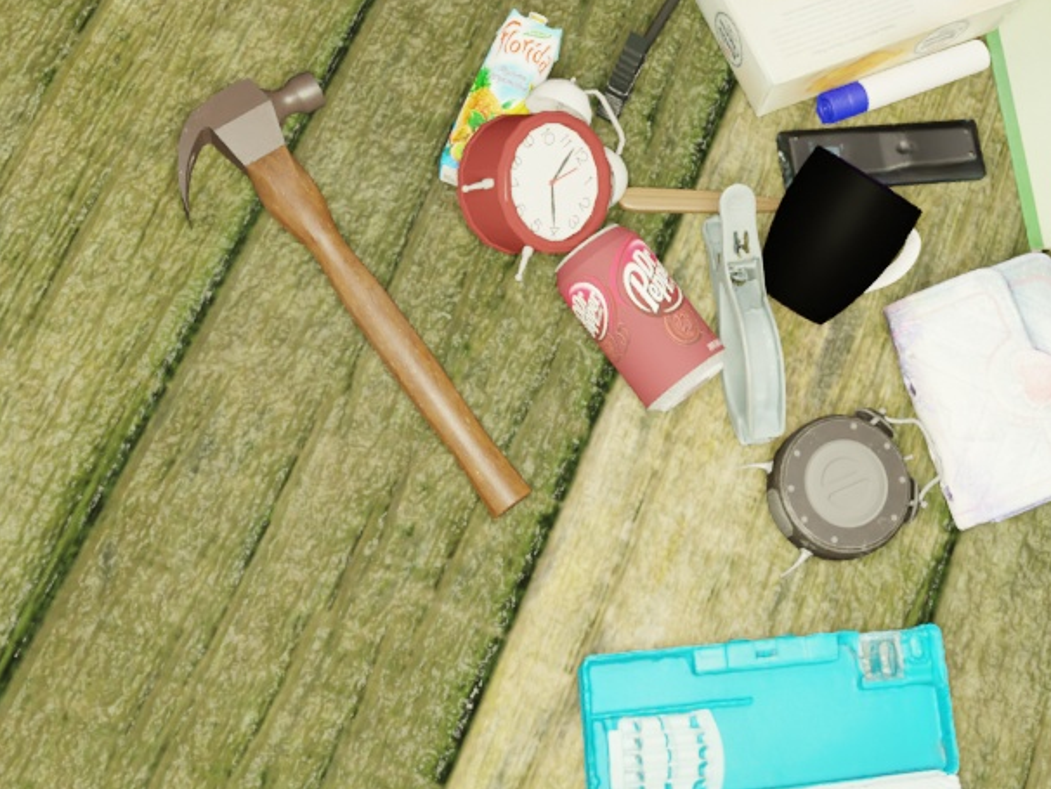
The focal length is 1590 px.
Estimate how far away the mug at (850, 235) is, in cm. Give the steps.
Endpoints: (872, 176), (789, 310)
Physical size: about 10.5 cm
Size in the image = sqrt((872 - 789)^2 + (310 - 176)^2) = 158 px
Distance from the camera = focal length * physical size / size in the image = 1590 * 10.5 / 158 = 105.7 cm
